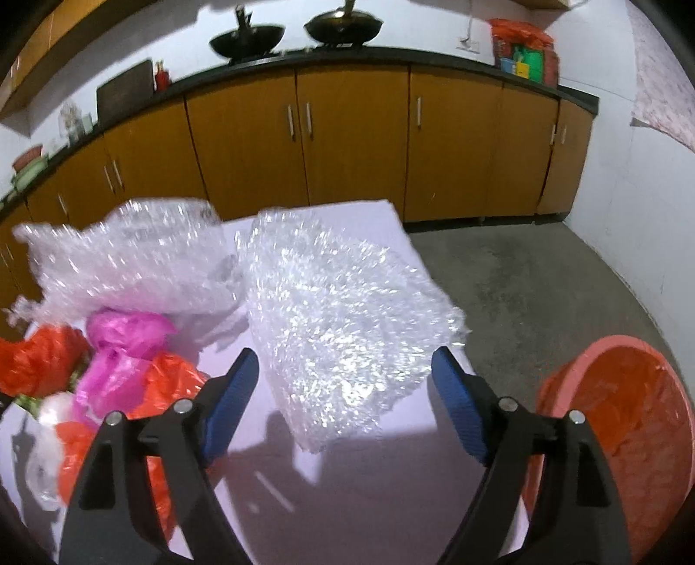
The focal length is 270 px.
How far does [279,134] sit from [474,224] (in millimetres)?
1004

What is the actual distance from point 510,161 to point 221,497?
1.338 m

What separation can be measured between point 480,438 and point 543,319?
985 mm

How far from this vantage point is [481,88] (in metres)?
0.711

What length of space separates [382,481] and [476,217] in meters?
1.316

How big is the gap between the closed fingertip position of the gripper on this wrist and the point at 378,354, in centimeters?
1.6

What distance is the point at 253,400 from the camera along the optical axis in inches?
5.80

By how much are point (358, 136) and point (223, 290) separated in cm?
83.6

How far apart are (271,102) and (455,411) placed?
920 millimetres

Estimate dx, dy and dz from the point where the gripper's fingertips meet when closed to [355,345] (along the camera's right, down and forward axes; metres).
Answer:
(0.004, -0.005, 0.007)

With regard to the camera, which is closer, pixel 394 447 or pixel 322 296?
pixel 394 447

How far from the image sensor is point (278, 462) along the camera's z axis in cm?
11.9

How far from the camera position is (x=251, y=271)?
179 mm

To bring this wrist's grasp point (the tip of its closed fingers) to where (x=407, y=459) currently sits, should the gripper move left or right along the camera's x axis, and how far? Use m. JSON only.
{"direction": "right", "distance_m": 0.031}

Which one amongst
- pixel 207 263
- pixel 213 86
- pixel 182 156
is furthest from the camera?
pixel 182 156

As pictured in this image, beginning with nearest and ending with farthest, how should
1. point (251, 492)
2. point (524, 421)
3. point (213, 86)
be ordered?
point (524, 421), point (251, 492), point (213, 86)

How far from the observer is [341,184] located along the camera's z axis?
0.936 m

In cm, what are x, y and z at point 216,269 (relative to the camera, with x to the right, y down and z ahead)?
(-9.0, -1.0, 17.0)

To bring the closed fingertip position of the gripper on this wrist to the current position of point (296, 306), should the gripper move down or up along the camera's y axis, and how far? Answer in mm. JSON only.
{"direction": "up", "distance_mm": 23}

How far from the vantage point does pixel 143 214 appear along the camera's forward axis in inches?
5.48

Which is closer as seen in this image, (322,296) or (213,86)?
(322,296)

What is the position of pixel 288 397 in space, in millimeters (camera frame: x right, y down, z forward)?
(-31, 61, 132)

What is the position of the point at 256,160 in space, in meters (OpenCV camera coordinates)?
(-0.311, -0.427, 0.818)

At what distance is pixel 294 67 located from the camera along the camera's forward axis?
622 millimetres

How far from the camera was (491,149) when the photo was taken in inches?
35.22

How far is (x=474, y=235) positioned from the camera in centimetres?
115.2
